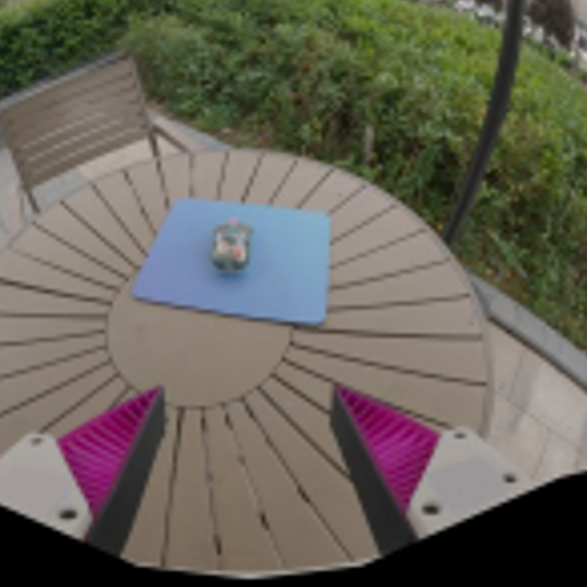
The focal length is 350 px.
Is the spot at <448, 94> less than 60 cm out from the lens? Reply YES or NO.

NO

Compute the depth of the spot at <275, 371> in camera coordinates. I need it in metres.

around 0.404 m

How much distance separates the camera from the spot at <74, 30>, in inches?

around 79.4 in

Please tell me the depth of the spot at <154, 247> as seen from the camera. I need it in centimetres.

around 49.4 cm

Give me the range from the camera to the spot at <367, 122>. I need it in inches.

around 63.8 in

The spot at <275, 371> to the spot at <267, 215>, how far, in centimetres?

around 26.5 cm

